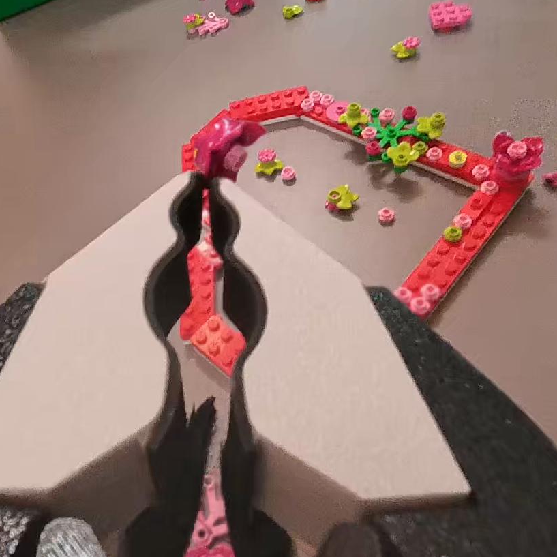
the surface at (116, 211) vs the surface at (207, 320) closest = the surface at (207, 320)
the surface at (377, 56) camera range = 354 millimeters
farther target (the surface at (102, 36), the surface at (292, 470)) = the surface at (102, 36)
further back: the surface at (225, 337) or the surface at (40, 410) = the surface at (225, 337)
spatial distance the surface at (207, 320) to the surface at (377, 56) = 216 millimeters
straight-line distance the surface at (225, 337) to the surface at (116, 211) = 114 millimeters
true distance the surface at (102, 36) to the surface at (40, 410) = 415 millimeters
